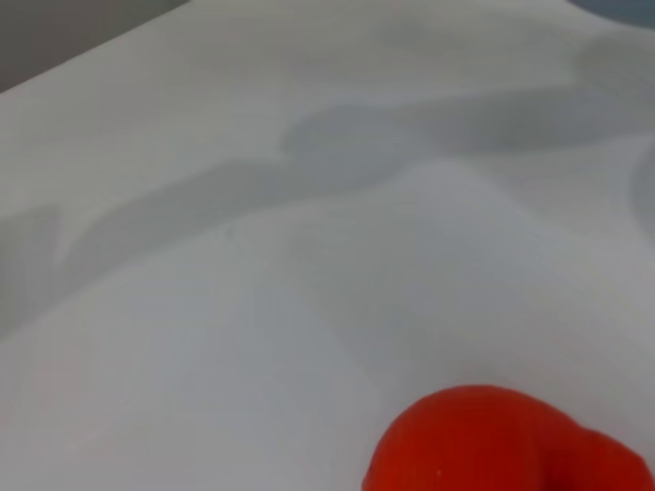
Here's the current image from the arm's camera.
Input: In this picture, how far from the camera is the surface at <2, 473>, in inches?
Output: 10.2 in
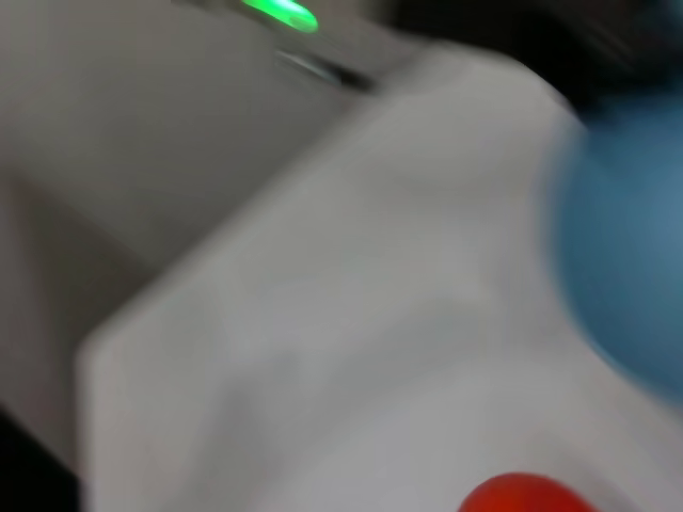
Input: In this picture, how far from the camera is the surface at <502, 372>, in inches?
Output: 16.7 in
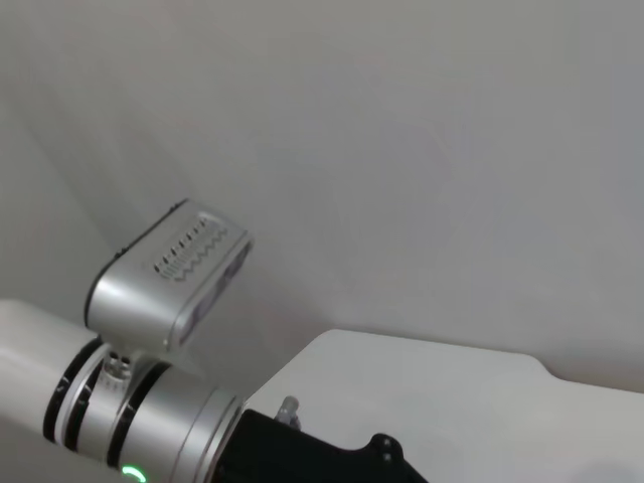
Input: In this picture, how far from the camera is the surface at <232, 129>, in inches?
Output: 27.7 in
